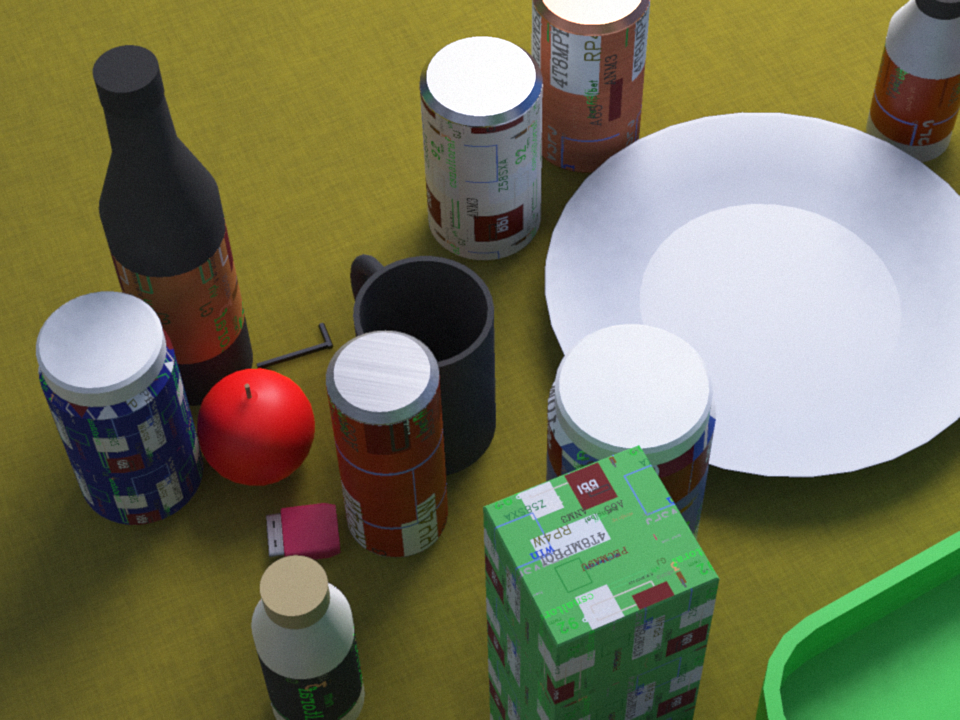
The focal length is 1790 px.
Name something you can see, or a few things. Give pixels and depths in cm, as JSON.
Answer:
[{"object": "plate", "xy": [778, 283], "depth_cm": 102.4}, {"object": "can", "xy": [589, 77], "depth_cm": 100.9}]

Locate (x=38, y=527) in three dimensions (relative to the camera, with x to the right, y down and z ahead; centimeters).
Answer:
(-23.2, 8.8, 94.5)

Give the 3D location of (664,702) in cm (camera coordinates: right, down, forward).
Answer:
(7.8, 14.4, 75.6)

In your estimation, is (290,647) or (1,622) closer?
(290,647)

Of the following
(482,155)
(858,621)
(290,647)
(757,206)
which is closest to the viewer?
(290,647)

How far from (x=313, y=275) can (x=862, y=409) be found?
320mm

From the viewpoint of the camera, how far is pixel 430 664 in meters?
0.895

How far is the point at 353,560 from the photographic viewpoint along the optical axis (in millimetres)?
930

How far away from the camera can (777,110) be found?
43.56 inches

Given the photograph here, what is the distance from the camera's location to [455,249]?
1036 mm

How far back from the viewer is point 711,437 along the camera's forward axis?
839 mm

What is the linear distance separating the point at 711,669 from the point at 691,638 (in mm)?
184

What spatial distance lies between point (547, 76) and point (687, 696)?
404 mm

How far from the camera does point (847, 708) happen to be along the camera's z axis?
2.868 ft

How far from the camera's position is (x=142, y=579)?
926 millimetres

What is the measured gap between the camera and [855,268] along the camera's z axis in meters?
1.029

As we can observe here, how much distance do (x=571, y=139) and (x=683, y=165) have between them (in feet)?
0.226
